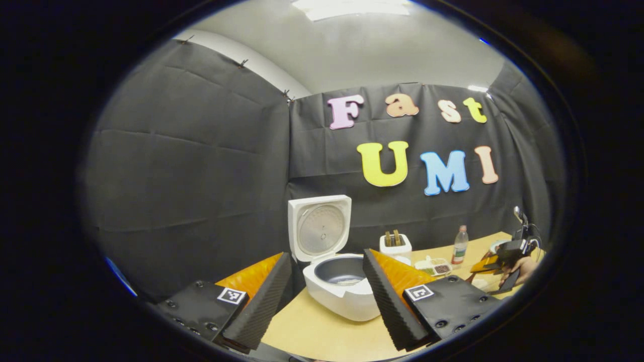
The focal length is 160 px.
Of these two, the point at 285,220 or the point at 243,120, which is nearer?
the point at 243,120

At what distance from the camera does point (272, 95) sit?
114.0 centimetres

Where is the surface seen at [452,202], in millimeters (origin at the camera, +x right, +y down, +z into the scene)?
(866, 139, 803)

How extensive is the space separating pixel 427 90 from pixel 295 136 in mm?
1247

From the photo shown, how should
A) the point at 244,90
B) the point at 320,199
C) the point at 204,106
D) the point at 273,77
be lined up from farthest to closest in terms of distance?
the point at 273,77 → the point at 244,90 → the point at 204,106 → the point at 320,199

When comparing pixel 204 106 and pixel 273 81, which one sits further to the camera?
pixel 273 81

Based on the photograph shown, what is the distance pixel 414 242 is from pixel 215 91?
1672mm

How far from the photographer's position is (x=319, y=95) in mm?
1269

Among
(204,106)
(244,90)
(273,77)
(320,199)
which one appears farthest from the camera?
(273,77)

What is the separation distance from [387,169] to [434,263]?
71.4 centimetres

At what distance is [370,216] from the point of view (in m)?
0.990

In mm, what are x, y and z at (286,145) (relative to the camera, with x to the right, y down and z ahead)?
(-296, -360, 1253)

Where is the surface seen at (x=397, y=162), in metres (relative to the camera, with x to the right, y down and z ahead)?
(0.488, -0.157, 0.959)

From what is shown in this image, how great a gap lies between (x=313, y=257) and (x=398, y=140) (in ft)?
3.163

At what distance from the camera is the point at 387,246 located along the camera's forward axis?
0.611 meters

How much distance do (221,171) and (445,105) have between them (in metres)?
1.650

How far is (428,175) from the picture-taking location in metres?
0.881

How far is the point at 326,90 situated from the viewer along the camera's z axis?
2.913 metres

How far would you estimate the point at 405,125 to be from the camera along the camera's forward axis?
3.182ft

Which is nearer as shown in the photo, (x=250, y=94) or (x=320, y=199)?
(x=320, y=199)

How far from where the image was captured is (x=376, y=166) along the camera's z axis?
1.003 m

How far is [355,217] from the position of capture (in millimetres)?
1020

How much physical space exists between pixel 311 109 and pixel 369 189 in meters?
0.921
